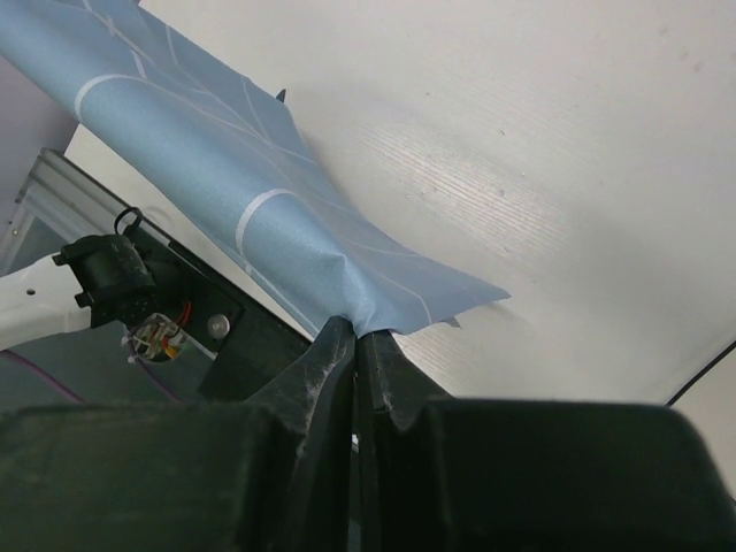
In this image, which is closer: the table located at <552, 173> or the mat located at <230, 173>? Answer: The mat.
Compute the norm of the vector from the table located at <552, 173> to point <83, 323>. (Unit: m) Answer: 0.481m.
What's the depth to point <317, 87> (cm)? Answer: 52.1cm.
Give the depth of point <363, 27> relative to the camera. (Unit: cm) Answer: 50.6cm.
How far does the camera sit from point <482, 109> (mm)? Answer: 469mm.
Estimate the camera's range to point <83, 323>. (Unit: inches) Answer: 16.9in.
